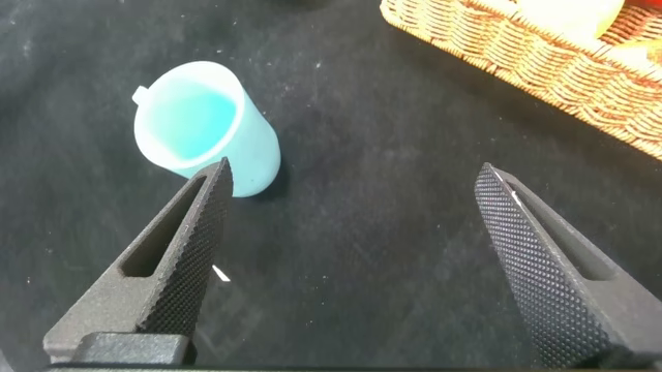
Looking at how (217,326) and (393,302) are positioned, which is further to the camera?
(217,326)

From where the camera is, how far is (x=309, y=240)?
27.1 centimetres

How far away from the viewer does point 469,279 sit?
0.24 metres

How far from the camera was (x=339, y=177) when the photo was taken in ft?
0.93

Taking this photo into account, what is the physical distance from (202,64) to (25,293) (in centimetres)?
28.9

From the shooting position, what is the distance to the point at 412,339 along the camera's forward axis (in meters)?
0.23

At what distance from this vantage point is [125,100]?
363 mm

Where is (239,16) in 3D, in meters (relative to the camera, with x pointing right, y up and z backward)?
(-0.097, 0.189, -0.363)

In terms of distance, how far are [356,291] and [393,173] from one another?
0.321ft

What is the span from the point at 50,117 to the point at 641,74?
53.5 cm

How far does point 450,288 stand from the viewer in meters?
0.24

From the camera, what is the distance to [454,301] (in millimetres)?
235

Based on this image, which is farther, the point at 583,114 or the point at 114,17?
the point at 114,17

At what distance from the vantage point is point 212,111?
25.9 cm

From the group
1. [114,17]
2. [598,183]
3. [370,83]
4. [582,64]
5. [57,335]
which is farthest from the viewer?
[114,17]

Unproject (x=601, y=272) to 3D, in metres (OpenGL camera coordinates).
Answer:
(0.065, -0.020, -0.080)

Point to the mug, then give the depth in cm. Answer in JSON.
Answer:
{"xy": [202, 123], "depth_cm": 26.2}

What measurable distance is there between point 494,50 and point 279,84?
0.615 feet
